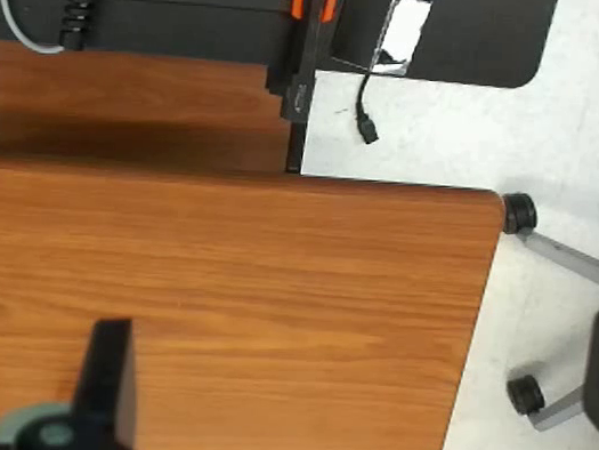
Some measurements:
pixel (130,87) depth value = 1.21 metres.
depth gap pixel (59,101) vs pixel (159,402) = 0.52 metres.
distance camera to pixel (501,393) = 1.62 metres.
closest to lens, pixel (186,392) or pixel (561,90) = Pixel (186,392).
